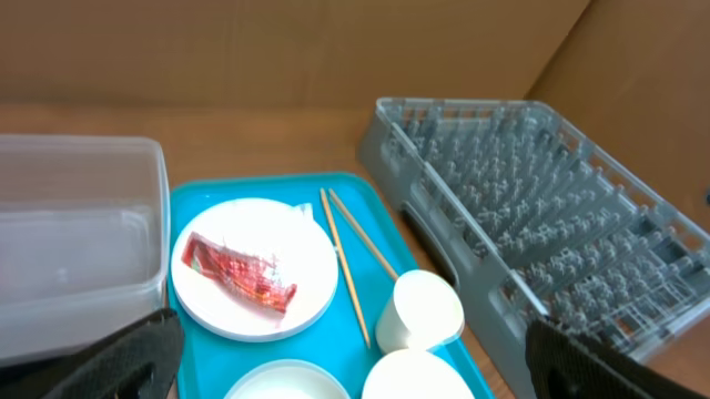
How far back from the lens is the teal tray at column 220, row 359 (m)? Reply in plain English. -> Around 0.352m.
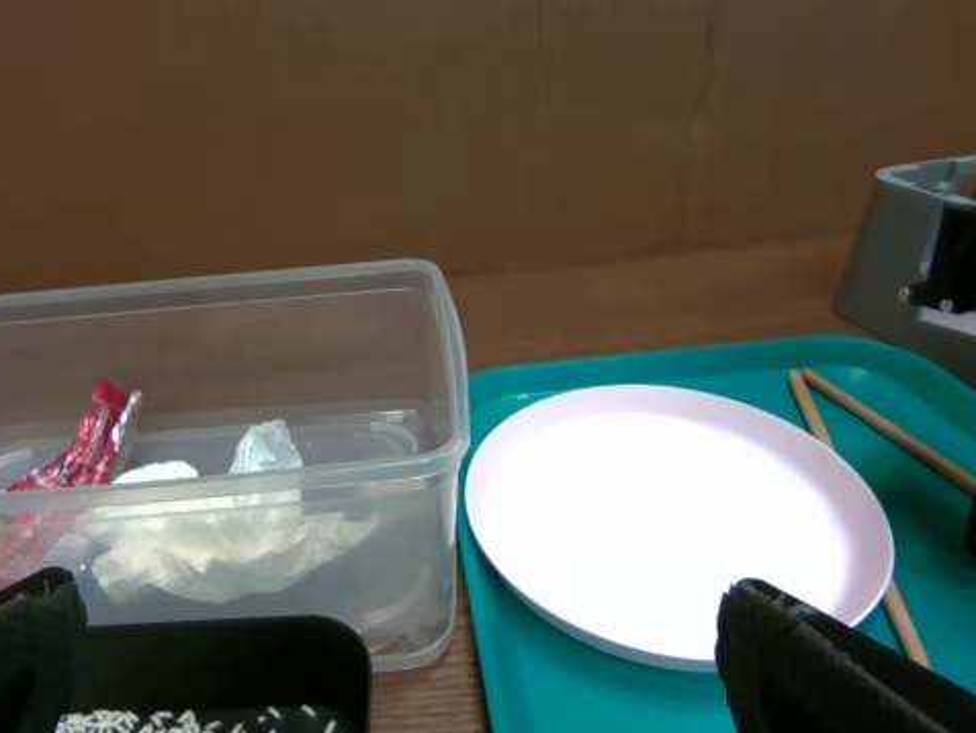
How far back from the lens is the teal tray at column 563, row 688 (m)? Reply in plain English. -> Around 0.260m.
